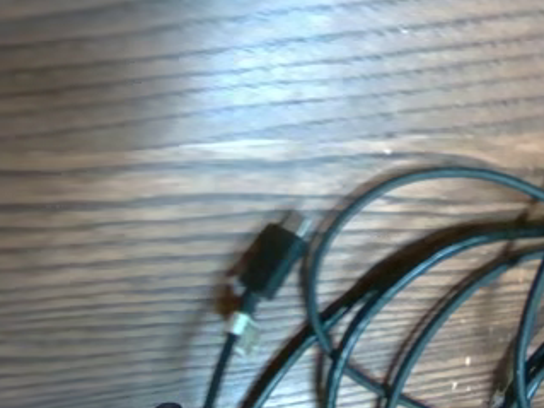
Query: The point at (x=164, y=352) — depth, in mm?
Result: 175 mm or so.
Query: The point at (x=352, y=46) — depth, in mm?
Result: 164 mm or so.
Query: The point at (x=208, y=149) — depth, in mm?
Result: 163 mm or so.
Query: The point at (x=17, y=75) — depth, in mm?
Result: 151 mm or so.
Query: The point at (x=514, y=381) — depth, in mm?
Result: 194 mm or so.
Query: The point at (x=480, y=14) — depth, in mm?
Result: 169 mm or so.
